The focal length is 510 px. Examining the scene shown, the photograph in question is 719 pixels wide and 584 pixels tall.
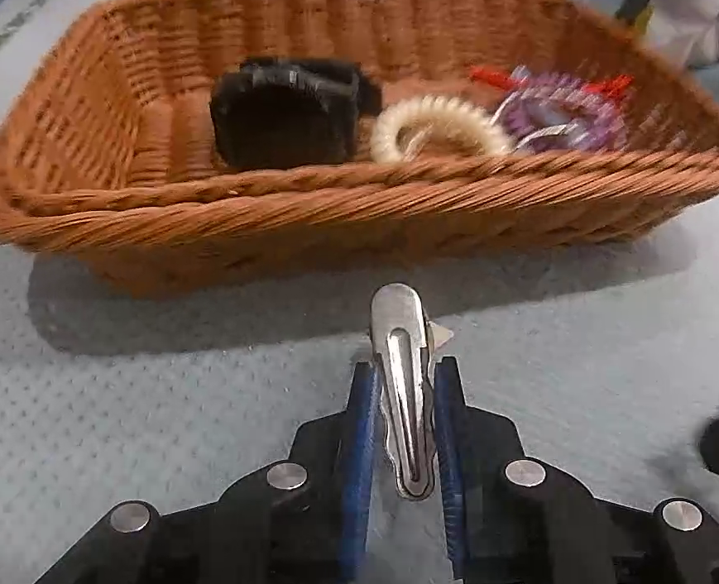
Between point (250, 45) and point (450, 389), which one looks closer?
point (450, 389)

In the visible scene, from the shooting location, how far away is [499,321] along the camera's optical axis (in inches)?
6.86

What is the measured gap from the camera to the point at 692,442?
0.14 metres

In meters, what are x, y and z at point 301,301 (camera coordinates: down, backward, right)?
(0.003, -0.175, -0.020)

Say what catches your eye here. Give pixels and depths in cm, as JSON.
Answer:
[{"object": "black watch", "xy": [285, 111], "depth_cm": 16.6}]

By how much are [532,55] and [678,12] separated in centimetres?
20.7

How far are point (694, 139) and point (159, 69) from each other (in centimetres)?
27.3

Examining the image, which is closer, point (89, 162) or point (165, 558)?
point (165, 558)

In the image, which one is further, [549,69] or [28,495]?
[549,69]

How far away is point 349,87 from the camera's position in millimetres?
169

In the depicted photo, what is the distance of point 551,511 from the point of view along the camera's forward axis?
69 mm

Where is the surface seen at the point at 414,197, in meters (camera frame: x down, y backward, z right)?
(-0.023, -0.122, 0.013)

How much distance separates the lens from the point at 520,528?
0.234ft

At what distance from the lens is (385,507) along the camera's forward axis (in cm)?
13.0

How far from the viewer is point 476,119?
198mm

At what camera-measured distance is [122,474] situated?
0.13 metres

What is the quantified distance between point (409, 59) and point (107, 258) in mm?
203

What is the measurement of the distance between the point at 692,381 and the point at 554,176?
10.1 centimetres
